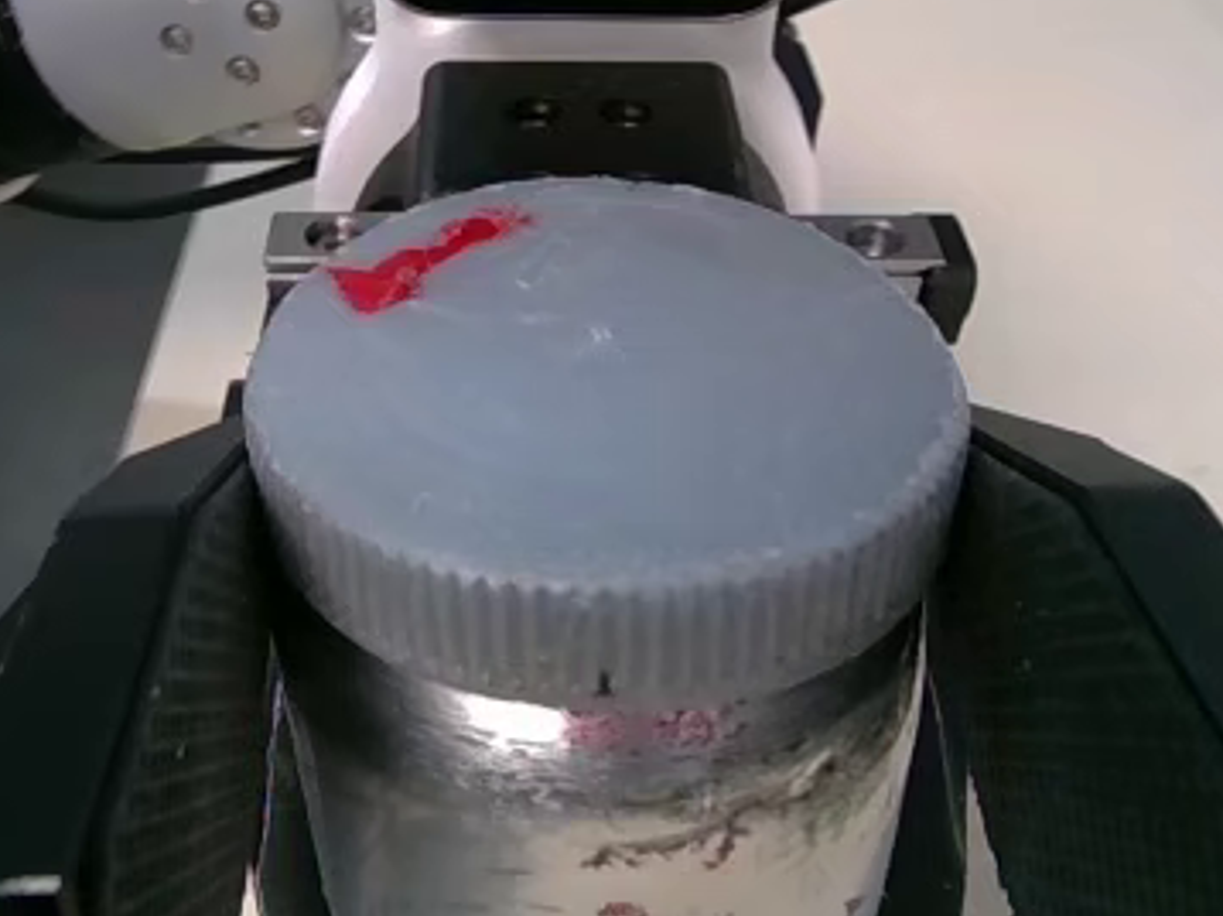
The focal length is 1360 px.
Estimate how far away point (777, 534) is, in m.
0.075
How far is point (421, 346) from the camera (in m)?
0.089
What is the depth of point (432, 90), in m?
0.153
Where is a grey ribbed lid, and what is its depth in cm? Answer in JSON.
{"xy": [633, 449], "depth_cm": 8.1}
